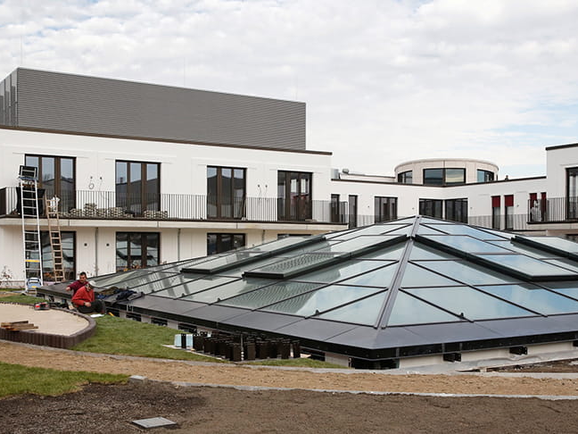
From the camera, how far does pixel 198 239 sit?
32100mm

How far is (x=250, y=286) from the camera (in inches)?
515

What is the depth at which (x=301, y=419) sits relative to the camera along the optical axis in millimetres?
5887

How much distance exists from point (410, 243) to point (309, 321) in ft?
13.2

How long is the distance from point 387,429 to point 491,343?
14.0ft

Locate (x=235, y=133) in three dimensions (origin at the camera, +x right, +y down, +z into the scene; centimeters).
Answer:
(-350, -542, 4307)

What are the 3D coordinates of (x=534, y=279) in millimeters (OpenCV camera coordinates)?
(4472, 1128, 12064)

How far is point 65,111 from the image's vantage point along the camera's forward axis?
37048 mm

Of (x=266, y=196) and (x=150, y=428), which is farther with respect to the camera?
(x=266, y=196)

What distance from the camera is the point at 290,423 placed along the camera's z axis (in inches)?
226

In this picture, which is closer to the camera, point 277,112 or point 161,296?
point 161,296

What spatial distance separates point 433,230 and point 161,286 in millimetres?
6377

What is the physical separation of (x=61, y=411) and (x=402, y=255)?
7585mm

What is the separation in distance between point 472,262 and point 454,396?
635 cm

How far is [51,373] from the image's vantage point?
7.98m

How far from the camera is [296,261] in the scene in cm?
1423

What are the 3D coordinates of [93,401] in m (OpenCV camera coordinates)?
(-1.96, 1.84, 6.63)

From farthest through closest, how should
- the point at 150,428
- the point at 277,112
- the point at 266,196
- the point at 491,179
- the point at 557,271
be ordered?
the point at 491,179 → the point at 277,112 → the point at 266,196 → the point at 557,271 → the point at 150,428

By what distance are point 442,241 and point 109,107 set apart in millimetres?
29470

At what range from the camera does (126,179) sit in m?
30.4

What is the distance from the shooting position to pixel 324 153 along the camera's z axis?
118 ft

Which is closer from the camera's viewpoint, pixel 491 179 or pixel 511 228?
pixel 511 228

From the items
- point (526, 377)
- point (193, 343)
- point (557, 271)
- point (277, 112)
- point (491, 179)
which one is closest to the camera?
point (526, 377)
